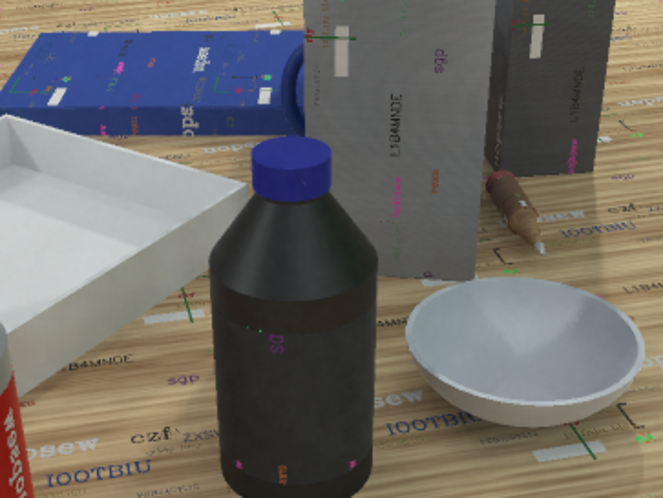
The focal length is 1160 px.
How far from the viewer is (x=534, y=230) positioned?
662 millimetres

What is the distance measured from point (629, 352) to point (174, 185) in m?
0.289

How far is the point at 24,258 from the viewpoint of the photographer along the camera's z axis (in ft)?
2.152

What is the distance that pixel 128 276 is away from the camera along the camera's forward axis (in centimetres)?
59.1

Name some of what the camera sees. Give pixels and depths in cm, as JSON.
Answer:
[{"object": "bowl", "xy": [525, 349], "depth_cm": 57.4}, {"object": "box", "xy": [402, 84], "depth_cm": 58.8}, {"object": "marker", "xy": [515, 208], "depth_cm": 67.8}]

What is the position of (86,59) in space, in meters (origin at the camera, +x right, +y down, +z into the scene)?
(-0.189, -0.147, 0.893)

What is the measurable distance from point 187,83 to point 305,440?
0.446m

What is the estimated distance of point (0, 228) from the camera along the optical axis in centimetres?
68.7

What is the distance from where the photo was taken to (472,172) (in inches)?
23.89

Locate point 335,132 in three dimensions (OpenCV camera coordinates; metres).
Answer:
(0.002, -0.060, 0.605)

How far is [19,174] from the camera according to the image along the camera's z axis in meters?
0.755

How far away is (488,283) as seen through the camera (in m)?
0.580

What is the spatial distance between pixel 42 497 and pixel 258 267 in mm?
146

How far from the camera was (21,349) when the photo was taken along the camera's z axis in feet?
1.756
